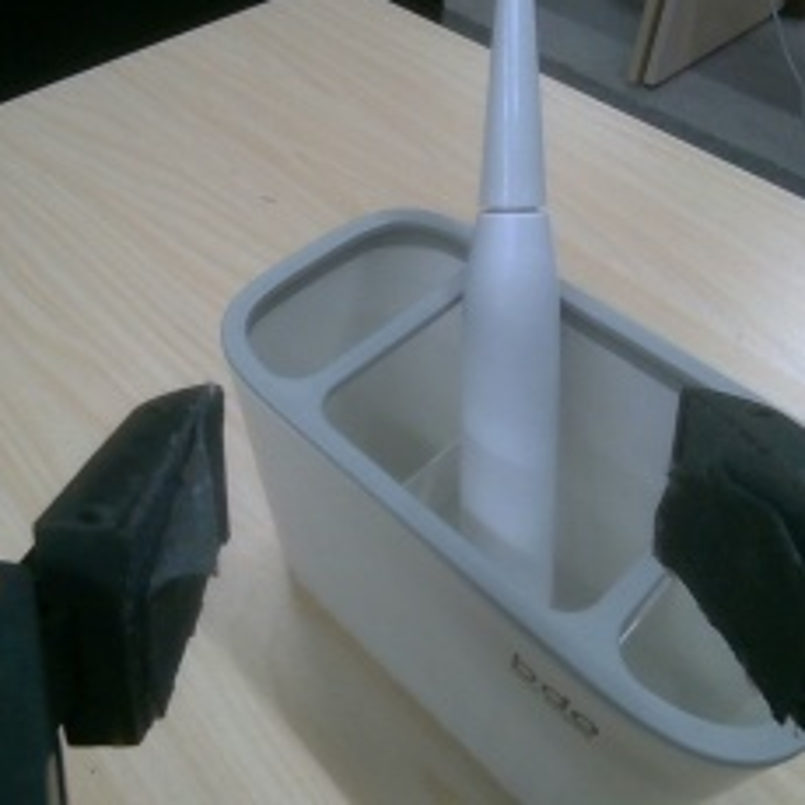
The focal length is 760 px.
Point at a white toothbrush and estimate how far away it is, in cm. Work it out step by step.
Location: (505, 341)
Edges: (465, 283), (556, 285)
Size in the image = √((556 − 465)² + (285 − 283)²) = 91 px
Actual size ≈ 2.1 cm
Distance from the camera = focal length × actual size / size in the image = 760 × 2.1 / 91 = 17.5 cm
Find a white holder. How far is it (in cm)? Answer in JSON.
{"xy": [390, 544], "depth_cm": 15.8}
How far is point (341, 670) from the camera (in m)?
0.241
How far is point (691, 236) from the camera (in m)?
0.372
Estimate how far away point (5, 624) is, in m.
0.060
